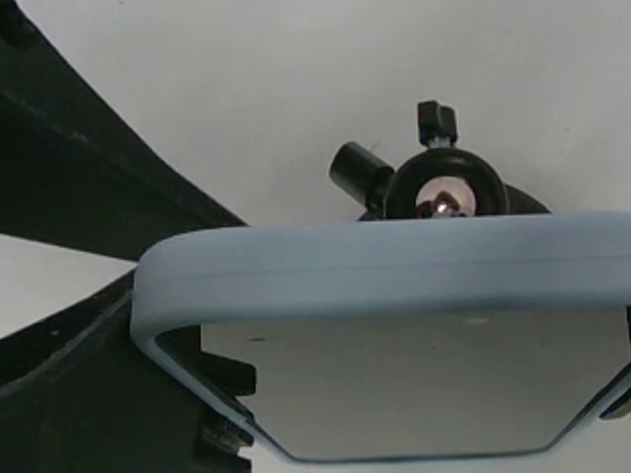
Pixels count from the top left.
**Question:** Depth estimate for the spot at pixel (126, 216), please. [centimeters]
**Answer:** approx. 16.7 cm

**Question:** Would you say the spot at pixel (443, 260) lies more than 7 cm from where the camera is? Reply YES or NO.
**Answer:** YES

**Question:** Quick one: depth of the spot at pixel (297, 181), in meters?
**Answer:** approx. 0.366 m

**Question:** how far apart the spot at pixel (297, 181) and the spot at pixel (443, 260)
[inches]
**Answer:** approx. 10.9 in

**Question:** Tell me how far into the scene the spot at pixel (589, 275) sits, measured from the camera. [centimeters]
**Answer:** approx. 9.1 cm

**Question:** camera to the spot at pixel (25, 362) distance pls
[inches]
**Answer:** approx. 3.8 in

